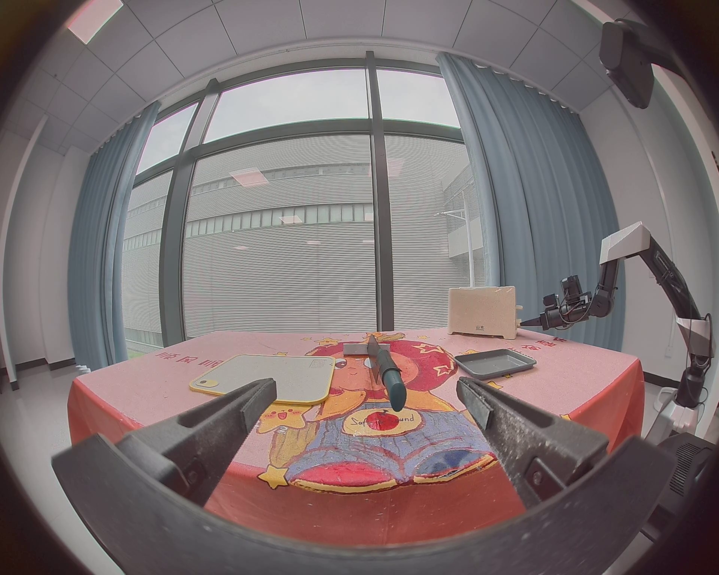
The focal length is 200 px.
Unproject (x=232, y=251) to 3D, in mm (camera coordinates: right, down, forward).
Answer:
(-801, -226, 1115)

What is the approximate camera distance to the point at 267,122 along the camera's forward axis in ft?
3.624

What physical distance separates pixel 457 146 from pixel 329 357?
1.515 metres

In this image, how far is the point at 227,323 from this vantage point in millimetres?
1115

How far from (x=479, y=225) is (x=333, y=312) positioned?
40.42 inches

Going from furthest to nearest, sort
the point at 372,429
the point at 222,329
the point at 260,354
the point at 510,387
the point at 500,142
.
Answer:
the point at 222,329 → the point at 500,142 → the point at 260,354 → the point at 510,387 → the point at 372,429

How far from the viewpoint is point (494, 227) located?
2.809ft

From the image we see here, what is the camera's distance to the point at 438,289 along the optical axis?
107.1cm

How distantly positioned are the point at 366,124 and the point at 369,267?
978 mm

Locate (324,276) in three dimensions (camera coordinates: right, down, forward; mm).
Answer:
(-194, -59, 1117)

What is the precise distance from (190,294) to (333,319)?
1.047 m

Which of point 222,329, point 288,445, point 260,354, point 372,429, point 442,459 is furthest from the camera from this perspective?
point 222,329

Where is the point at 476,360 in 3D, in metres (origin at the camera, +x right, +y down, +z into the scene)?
(0.256, 0.159, 0.371)

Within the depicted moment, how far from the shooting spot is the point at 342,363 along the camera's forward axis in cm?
41.3

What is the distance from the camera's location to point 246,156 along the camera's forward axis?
1114 millimetres

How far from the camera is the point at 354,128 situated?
1.085 m

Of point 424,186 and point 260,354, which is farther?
point 424,186

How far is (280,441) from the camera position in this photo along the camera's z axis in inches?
6.76

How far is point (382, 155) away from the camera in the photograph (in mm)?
979

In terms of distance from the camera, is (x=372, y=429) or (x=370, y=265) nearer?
(x=372, y=429)

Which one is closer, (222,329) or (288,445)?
(288,445)

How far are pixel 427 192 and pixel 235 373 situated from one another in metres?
1.247

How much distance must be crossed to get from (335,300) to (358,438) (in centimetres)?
94.8
